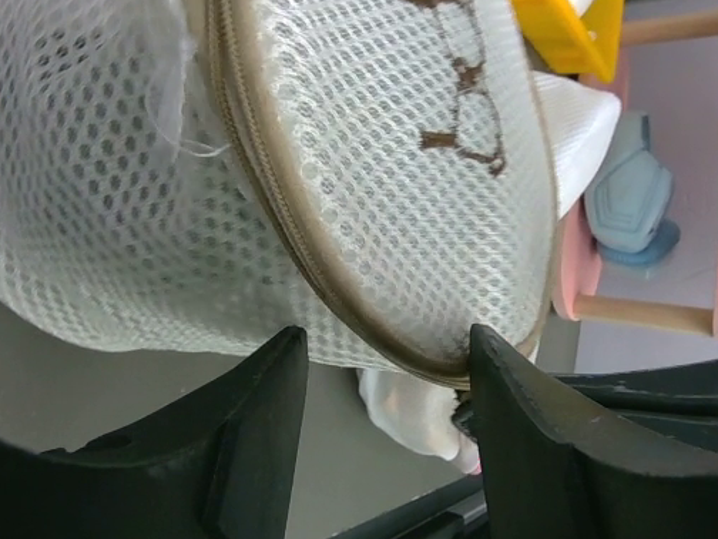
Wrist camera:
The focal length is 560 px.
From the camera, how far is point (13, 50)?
13.0cm
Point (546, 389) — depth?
9.6cm
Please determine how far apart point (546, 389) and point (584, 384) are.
7.6cm
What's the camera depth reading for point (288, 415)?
12.2cm
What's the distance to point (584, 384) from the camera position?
16.2cm
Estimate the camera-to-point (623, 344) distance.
82.9cm
